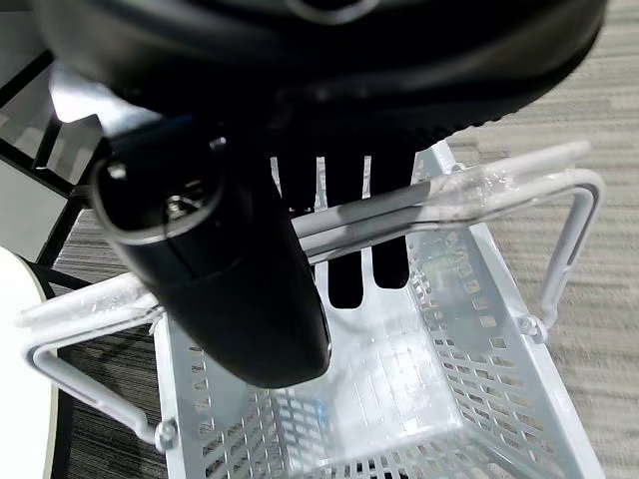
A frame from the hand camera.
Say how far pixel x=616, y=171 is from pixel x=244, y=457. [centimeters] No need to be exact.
Estimated: 87 cm.

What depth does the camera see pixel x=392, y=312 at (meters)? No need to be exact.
Depth: 0.44 m.

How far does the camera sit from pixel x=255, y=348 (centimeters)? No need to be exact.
Approximately 7 cm.

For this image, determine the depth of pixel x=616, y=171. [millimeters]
639 mm from the camera.

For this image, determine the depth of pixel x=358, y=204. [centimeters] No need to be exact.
That's 11 cm.

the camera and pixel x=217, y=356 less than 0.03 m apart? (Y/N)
N

